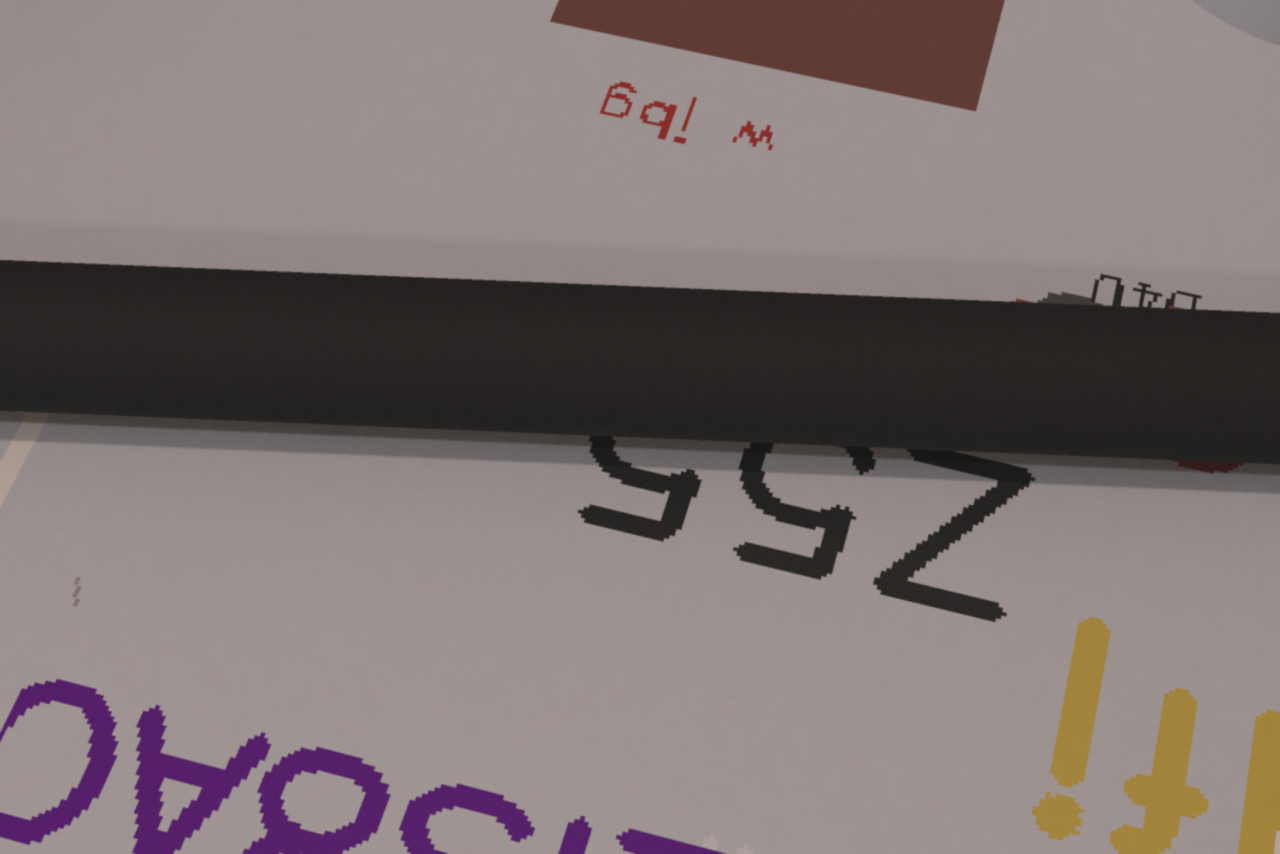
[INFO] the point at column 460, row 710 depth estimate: 35 centimeters
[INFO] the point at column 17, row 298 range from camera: 36 centimeters
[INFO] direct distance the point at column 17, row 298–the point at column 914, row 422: 14 centimeters
